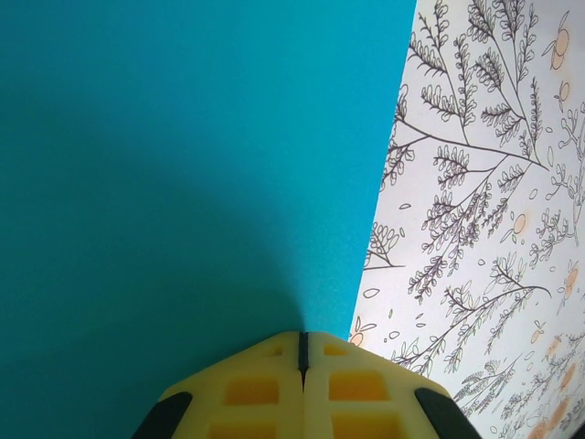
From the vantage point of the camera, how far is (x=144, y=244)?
0.07 m

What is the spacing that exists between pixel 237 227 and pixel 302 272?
22 millimetres

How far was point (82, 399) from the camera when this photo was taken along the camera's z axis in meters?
0.07

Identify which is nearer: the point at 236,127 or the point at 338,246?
the point at 236,127

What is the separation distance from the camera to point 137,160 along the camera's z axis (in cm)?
6.0

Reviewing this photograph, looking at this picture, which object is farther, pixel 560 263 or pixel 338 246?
pixel 560 263

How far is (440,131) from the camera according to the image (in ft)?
0.34

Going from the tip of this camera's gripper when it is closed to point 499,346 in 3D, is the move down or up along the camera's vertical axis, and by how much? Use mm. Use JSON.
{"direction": "down", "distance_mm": 28}

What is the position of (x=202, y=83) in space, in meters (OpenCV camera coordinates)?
(-0.016, -0.024, 0.063)

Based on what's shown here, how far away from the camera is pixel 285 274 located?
8.4cm

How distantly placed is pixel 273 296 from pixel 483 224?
0.299ft

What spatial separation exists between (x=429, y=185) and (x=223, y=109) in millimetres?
69

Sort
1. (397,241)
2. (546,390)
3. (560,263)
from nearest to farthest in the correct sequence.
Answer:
(397,241) < (560,263) < (546,390)

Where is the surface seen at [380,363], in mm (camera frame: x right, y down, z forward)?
(17, 29, 72)

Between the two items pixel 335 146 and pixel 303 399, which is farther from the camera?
pixel 335 146

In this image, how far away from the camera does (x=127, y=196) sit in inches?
2.40

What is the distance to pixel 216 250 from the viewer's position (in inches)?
2.86

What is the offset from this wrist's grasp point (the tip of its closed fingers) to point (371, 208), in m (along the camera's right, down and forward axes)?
(0.018, -0.038, 0.001)

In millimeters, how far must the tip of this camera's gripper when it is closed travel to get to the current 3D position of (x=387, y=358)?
42

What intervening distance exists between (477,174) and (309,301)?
76 mm

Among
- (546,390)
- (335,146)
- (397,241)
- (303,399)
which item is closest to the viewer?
(303,399)

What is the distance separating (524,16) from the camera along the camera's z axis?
0.367 ft

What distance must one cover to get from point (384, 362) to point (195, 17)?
7.3cm

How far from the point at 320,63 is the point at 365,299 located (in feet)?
0.22

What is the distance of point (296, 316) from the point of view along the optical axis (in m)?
0.09

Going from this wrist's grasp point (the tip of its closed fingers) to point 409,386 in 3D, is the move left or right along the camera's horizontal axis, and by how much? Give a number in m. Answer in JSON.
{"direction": "right", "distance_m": 0.019}

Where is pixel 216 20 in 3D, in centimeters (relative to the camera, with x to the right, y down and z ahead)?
(-1.4, -3.4, 6.1)
